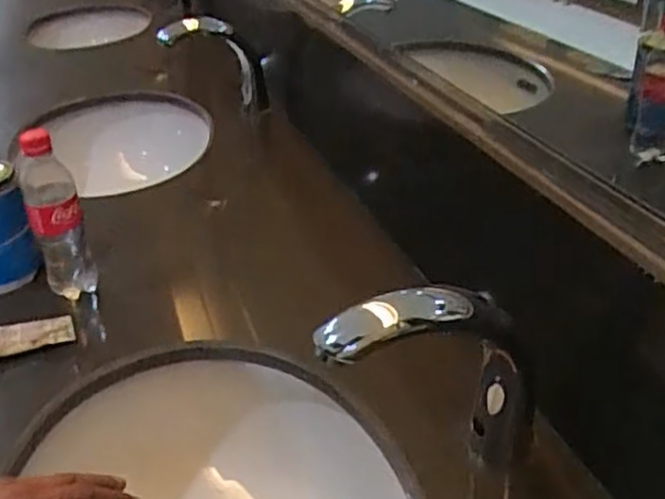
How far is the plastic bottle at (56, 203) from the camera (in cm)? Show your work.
Opposite edges: (32, 127), (75, 300)
Physical size: about 19.4 cm
Size in pixels = sqrt((75 - 32)^2 + (300 - 127)^2) = 178 px
Focal length: about 700 px
Distance from the camera = focal length * physical size / size in pixels = 700 * 19.4 / 178 = 76.3 cm
